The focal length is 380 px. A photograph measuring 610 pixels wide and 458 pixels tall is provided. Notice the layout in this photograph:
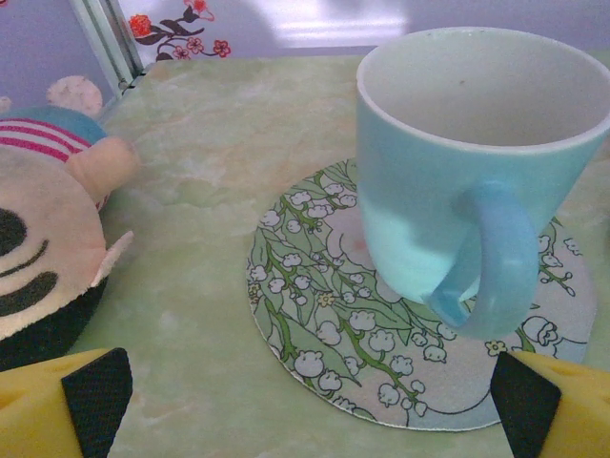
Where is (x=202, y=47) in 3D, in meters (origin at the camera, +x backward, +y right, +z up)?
(-0.429, -0.118, 0.209)

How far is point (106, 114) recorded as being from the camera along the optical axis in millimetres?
350

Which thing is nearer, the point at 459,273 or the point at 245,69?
the point at 459,273

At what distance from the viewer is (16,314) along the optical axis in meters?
0.137

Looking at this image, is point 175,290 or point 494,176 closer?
point 494,176

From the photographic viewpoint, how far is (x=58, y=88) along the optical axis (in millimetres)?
230

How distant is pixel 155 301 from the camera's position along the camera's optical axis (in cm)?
20.1

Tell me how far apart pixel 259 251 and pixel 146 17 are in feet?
1.152

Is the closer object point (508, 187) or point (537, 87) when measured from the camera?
point (508, 187)

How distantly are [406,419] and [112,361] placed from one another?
0.116m

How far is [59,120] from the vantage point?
0.217 metres

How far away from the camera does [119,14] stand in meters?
0.411

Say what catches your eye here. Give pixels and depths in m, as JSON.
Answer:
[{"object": "plush toy", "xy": [44, 258], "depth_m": 0.145}, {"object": "floral coaster", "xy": [315, 315], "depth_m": 0.186}, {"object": "light blue cup", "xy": [472, 166], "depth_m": 0.104}]

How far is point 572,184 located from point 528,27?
348 millimetres

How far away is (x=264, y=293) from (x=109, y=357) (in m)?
0.110

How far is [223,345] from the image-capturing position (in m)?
0.181

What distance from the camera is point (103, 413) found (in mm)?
88

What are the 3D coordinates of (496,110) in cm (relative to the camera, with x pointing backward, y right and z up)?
(-15.0, 7.7, 4.8)
